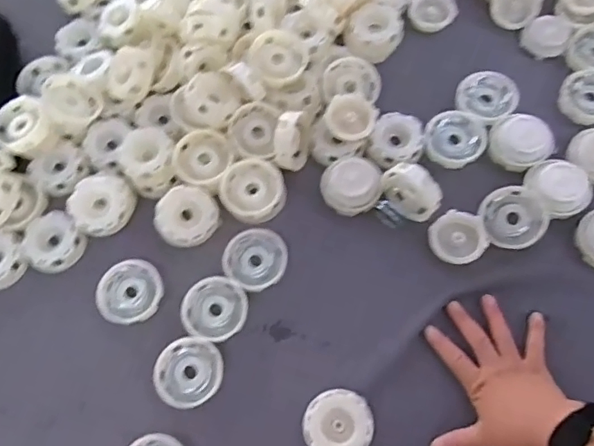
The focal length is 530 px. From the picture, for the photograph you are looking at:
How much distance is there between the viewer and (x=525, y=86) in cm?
59.5

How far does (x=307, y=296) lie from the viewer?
525mm

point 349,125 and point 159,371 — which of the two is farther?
point 349,125

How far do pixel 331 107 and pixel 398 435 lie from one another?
0.329 m

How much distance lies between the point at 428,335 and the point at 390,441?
102 millimetres

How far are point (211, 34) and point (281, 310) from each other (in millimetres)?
304

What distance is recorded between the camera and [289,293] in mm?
529

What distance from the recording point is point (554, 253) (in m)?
0.508

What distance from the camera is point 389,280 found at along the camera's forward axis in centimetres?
51.5

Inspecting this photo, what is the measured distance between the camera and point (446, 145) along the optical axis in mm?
559

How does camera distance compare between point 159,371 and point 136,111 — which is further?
point 136,111

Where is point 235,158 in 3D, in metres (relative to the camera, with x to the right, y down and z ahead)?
(-0.065, -0.068, 0.556)

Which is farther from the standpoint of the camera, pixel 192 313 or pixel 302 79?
pixel 302 79

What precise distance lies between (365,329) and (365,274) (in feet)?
0.173

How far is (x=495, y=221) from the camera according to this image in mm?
517

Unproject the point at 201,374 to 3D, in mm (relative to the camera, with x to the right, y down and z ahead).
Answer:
(-89, 140, 490)

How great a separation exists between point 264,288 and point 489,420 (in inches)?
9.22

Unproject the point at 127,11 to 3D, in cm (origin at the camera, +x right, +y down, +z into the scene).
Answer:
(-20.2, -25.2, 63.1)

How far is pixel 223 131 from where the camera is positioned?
1.857 feet

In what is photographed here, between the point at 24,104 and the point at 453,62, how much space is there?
0.490 m

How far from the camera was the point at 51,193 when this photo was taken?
1.872 ft
